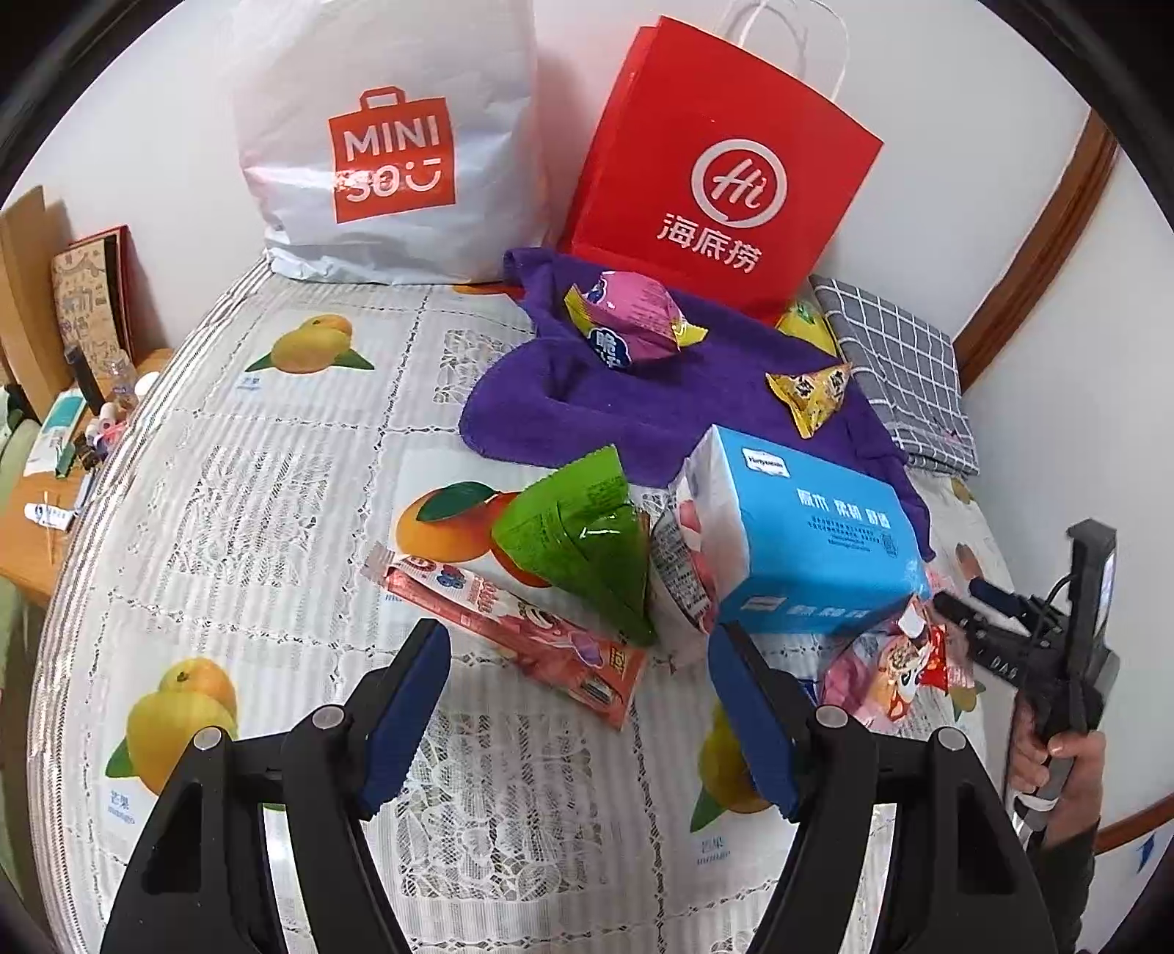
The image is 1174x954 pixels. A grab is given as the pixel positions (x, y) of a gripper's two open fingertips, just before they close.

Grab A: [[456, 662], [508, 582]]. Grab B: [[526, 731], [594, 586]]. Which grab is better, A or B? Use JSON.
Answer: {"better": "A", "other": "blocked"}

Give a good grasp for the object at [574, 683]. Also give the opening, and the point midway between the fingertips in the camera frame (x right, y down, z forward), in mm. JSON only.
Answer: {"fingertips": [[470, 674], [518, 584]], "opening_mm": 45, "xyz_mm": [-33, 47, 174]}

